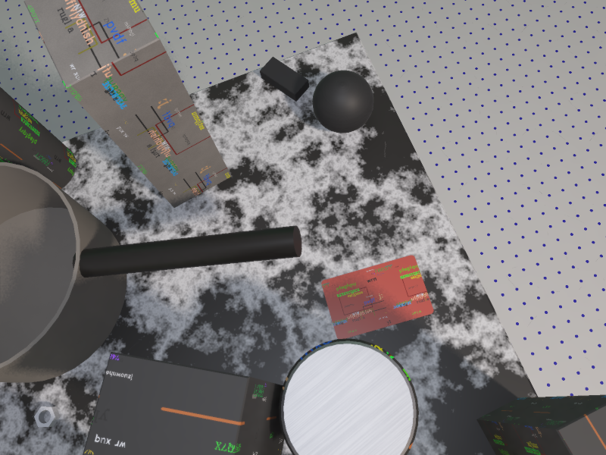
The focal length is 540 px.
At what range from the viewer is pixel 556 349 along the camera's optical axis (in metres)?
1.091

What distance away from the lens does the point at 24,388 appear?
0.469 m

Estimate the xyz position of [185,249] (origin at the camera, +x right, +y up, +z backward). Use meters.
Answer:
(-0.082, -0.015, -0.379)

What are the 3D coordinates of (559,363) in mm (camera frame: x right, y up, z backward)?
(517, -274, -1083)

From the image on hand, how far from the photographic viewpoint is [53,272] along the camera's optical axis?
1.628 feet

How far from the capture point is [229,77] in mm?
1359

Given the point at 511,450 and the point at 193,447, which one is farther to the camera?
the point at 511,450

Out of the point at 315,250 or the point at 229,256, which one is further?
the point at 315,250

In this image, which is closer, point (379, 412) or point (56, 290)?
point (379, 412)

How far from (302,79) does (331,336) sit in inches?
9.77

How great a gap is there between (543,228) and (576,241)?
7.2 centimetres

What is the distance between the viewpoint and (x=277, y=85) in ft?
1.746

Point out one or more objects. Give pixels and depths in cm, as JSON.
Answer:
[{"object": "nut", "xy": [42, 414], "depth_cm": 45.7}, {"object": "block", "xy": [284, 79], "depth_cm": 52.8}, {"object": "card", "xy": [376, 297], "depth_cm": 46.7}, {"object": "box", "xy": [131, 91], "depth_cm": 34.6}]

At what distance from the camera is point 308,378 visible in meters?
0.333

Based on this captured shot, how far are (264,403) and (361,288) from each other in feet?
0.591

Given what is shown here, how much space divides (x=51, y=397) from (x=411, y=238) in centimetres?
34.4

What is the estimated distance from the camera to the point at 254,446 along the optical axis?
0.976ft

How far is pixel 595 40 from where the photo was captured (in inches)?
51.32
